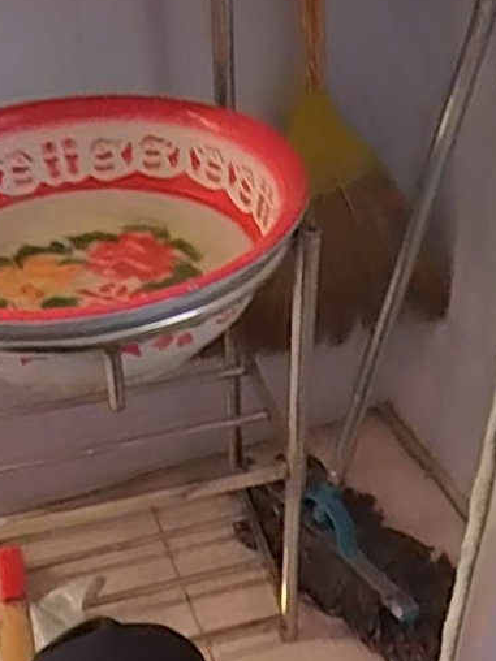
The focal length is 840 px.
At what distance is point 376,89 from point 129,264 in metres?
0.443

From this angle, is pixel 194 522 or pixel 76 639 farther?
pixel 194 522

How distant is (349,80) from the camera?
1.032m

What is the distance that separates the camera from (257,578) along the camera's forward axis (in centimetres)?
111.3

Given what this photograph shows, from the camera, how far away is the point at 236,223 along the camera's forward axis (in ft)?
2.739

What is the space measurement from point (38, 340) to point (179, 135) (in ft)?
1.189

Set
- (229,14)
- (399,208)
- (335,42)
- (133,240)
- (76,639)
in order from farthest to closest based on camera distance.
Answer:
1. (399,208)
2. (335,42)
3. (229,14)
4. (133,240)
5. (76,639)

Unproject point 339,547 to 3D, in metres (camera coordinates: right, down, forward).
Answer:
(0.122, 0.292, 1.108)

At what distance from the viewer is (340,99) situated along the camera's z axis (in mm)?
1039

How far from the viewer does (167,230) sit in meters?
0.815

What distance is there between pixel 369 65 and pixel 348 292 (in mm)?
329

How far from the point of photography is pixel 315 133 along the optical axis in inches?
41.30

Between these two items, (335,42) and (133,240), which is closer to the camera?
(133,240)

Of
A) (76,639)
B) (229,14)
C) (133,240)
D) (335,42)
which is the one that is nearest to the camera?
(76,639)

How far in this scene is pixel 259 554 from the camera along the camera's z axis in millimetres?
1158

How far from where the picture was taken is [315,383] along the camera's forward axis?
1.283 m

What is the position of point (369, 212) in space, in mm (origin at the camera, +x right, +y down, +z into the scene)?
(159, -154, 1114)

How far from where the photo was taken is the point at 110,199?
0.884m

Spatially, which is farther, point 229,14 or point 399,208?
point 399,208

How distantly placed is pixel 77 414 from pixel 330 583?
0.390 m

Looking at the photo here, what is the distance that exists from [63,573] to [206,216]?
0.566 metres

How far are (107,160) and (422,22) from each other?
41.6 centimetres

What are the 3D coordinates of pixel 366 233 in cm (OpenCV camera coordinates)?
(16.0, -13.0, 114.3)
